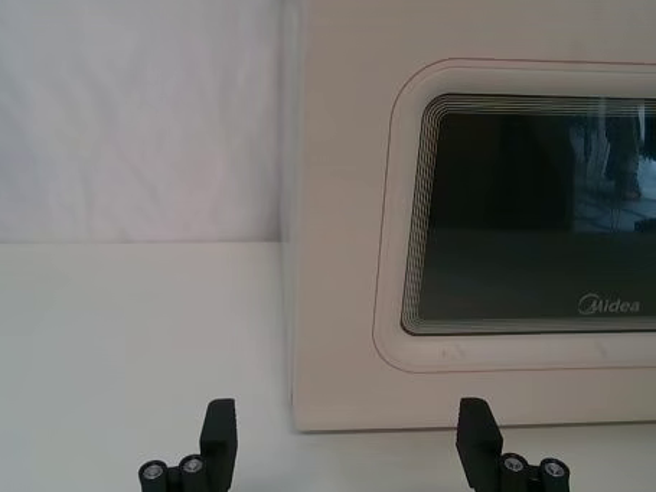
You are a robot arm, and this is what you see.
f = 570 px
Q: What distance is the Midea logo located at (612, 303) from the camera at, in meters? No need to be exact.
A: 0.30 m
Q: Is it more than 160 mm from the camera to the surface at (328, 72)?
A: Yes
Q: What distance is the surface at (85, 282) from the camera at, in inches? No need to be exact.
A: 19 in
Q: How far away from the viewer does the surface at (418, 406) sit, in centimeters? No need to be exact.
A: 31 cm
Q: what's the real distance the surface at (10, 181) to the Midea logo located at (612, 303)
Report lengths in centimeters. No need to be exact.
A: 50 cm
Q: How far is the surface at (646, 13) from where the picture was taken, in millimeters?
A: 233 mm
